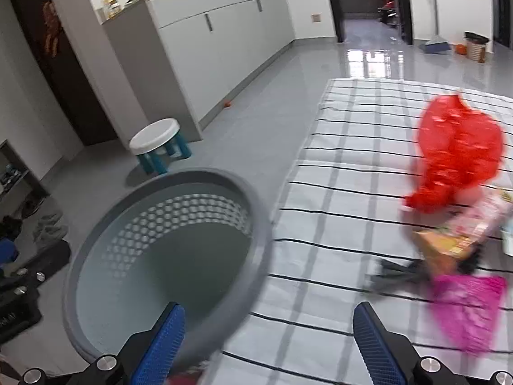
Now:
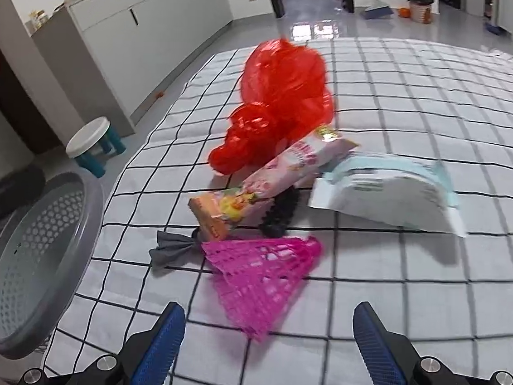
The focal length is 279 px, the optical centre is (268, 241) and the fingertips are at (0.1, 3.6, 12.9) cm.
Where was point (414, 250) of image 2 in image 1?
out of view
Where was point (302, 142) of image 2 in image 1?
[491, 199]
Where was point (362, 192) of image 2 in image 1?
out of view
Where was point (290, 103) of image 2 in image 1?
[470, 159]
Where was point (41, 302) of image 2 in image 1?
[210, 320]
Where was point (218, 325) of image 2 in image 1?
[441, 347]
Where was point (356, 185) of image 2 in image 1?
out of view
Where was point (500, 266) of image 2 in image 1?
out of view
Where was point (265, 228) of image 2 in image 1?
[464, 265]
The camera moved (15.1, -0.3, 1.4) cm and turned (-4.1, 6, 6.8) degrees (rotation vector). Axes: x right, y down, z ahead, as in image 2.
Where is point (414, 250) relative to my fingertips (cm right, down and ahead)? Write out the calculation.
In image 1: out of view, so can't triangulate
Depth by eye ≈ 17.2 cm
Right of the camera ≈ 10.0 cm
Down from the camera ≈ 0.6 cm
Offset = (right, down, depth) - fingertips = (10.0, 0.6, 17.2) - (0.1, 3.6, 12.9) = (9.9, -3.0, 4.3) cm
Between the fingers? no
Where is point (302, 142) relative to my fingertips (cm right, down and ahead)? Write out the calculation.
In image 1: (491, 199)
Lens distortion: too large to triangulate
Depth by eye ≈ 19.1 cm
Right of the camera ≈ 2.5 cm
Down from the camera ≈ -7.2 cm
Offset = (right, down, depth) - fingertips = (2.5, -7.2, 19.1) - (0.1, 3.6, 12.9) = (2.4, -10.8, 6.2) cm
Between the fingers? no
